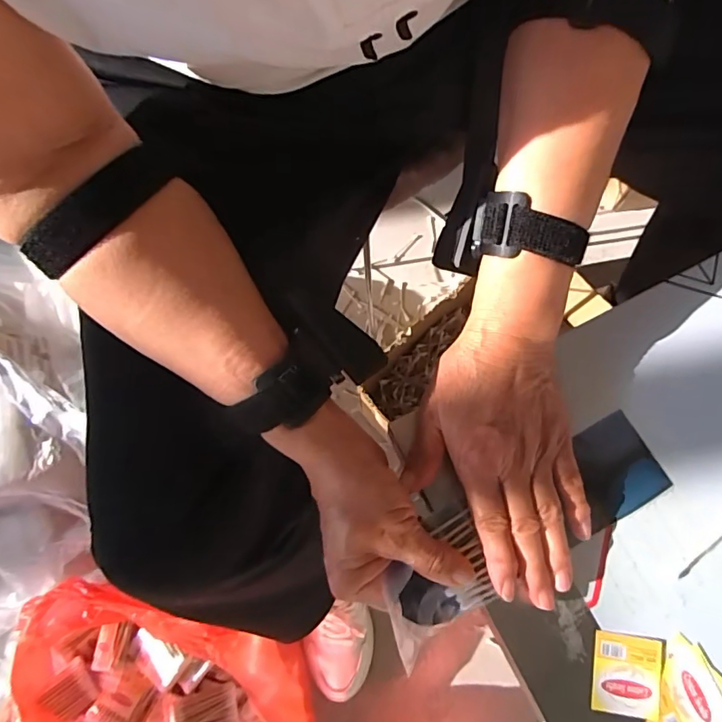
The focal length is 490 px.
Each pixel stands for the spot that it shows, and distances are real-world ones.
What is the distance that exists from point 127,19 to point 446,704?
0.799 metres

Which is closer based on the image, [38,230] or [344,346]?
[38,230]

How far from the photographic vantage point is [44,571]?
59.3 centimetres

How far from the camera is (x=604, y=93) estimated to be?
9.66 inches

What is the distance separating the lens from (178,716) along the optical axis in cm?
57.8

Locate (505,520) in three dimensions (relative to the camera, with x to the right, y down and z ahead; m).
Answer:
(0.087, 0.096, 0.279)

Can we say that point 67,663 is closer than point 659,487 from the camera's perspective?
No

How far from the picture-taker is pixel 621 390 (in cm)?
32.6

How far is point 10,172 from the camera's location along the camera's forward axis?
0.762 ft

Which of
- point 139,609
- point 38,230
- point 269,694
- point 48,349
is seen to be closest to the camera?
point 38,230

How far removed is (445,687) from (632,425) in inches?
21.99

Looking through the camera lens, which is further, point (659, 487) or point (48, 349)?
point (48, 349)

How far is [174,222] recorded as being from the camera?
269 millimetres

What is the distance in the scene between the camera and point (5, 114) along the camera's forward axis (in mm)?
219

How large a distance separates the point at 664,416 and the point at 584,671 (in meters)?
0.174

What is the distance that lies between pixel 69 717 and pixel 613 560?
0.656 m

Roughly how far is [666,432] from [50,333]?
0.729 m

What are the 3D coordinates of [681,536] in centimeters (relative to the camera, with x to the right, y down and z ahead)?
(20.7, 11.3, 28.9)

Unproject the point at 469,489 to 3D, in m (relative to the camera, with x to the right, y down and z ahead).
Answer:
(0.067, 0.079, 0.286)

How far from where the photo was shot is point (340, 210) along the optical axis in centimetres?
35.7

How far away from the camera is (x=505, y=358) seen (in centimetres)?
28.8

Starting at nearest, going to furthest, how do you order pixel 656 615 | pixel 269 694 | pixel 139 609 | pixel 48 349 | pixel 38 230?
pixel 38 230 → pixel 656 615 → pixel 139 609 → pixel 269 694 → pixel 48 349

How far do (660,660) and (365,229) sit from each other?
0.340 m
